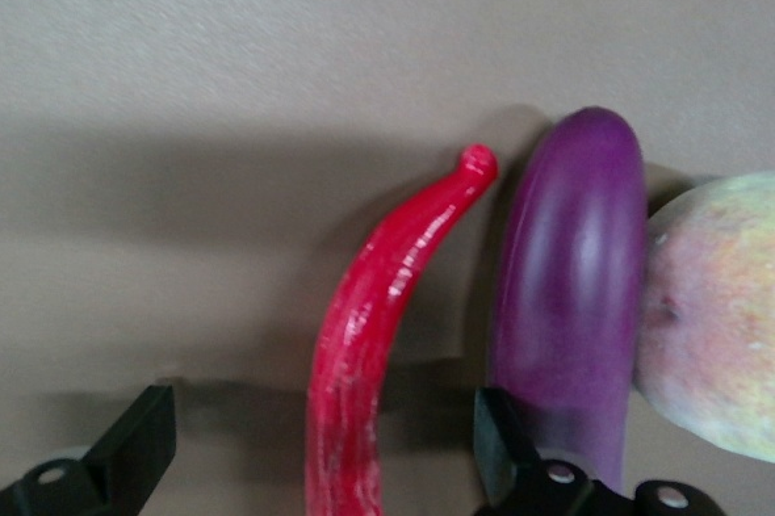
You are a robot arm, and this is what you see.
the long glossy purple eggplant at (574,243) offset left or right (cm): right: 6.3
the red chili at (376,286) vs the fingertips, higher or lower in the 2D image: higher
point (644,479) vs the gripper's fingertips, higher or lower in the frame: lower
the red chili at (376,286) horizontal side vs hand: right
